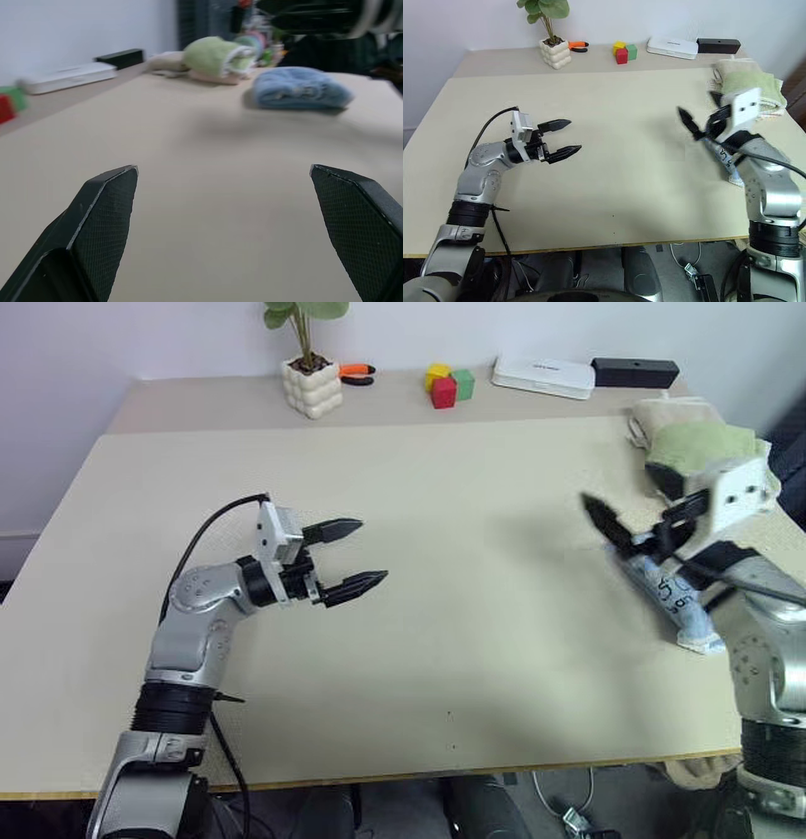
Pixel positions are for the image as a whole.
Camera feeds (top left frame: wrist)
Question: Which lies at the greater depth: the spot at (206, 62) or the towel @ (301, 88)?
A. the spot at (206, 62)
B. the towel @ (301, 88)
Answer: A.

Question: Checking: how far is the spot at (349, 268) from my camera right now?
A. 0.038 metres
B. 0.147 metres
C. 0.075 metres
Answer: C.

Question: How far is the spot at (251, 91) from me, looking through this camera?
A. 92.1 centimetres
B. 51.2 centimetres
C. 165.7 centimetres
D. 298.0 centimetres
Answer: B.

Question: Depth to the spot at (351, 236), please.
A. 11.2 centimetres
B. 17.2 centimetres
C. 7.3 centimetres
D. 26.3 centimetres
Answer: C.

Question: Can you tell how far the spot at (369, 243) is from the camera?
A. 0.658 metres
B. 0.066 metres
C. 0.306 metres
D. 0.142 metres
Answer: B.

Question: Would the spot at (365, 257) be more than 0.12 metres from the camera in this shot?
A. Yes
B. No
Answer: B.

